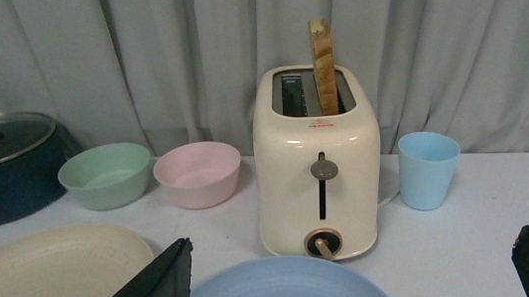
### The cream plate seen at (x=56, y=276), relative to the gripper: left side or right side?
Left

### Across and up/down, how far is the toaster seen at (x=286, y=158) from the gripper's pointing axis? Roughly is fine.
Left 0.03 metres, down 0.12 metres

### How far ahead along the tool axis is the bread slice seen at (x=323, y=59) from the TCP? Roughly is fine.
Around 0.33 metres

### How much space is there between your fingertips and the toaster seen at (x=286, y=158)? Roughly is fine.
Around 0.27 metres

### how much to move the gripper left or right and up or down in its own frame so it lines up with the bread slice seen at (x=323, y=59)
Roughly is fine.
Right 0.01 metres, down 0.05 metres

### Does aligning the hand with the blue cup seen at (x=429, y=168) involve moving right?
Yes

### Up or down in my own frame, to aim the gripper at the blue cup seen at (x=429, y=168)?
Down

